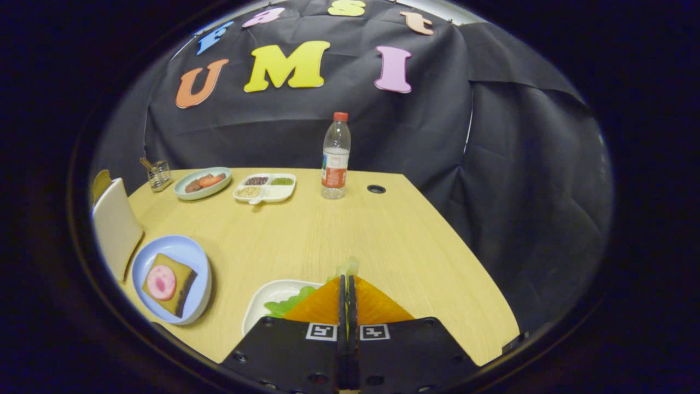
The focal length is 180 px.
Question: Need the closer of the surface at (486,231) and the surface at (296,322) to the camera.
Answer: Closer: the surface at (296,322)

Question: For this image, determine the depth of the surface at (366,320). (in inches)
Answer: 3.0 inches or so.

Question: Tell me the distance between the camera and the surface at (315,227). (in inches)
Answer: It's 13.3 inches away.

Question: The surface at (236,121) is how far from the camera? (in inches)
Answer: Approximately 21.9 inches.

